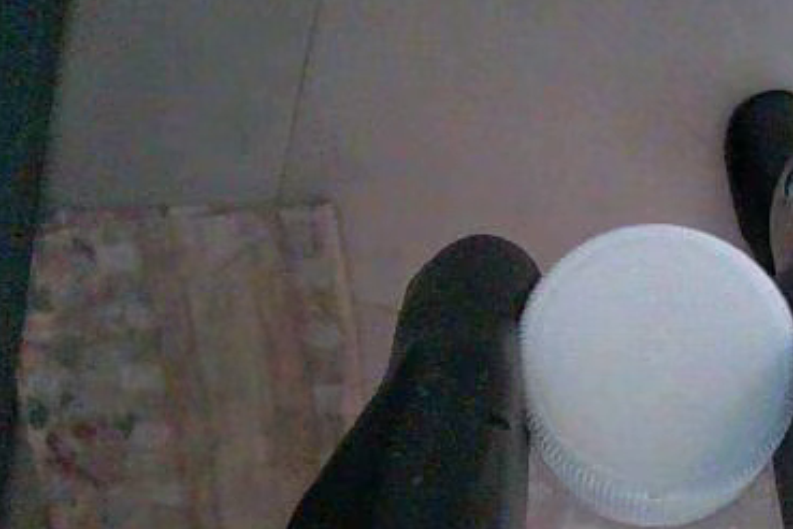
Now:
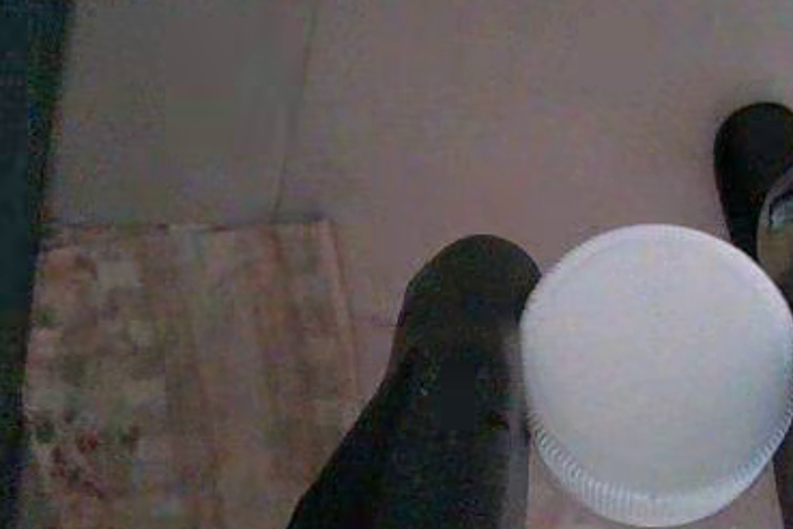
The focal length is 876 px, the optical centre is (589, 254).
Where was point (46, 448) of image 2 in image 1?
[40, 434]
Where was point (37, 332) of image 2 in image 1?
[33, 316]
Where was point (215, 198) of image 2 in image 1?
[217, 183]
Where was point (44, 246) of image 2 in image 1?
[41, 229]
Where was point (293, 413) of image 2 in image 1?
[292, 401]
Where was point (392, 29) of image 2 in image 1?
[398, 13]
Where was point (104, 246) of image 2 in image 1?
[102, 229]
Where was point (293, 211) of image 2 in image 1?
[296, 195]
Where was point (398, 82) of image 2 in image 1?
[404, 68]
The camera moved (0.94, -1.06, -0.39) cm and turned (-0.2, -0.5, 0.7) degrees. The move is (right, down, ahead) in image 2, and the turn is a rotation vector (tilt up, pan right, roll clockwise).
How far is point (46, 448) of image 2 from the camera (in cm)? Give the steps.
Match in image 1: (40, 434)
Lens distortion: too large to triangulate
Depth by eye ≈ 71.3 cm
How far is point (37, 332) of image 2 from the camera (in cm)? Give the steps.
Match in image 1: (33, 316)
Lens distortion: too large to triangulate
Depth by eye ≈ 68.7 cm
